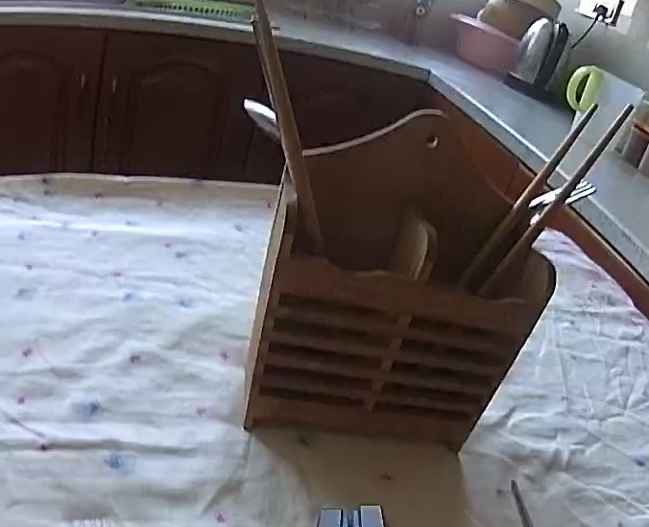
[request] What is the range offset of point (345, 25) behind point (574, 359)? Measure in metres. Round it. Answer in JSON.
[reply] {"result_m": 1.1}
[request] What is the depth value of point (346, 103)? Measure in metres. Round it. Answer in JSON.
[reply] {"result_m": 1.3}
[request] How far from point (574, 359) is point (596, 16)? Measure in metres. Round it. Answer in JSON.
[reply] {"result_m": 1.4}
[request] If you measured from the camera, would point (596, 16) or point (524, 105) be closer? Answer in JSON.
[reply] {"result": "point (524, 105)"}
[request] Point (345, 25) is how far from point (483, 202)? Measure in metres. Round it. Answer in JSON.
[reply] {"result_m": 1.4}
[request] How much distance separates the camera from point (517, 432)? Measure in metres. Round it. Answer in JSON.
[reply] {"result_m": 0.4}
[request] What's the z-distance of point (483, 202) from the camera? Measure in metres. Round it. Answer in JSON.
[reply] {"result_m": 0.3}
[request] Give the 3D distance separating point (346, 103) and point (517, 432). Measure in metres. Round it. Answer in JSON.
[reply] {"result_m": 1.1}
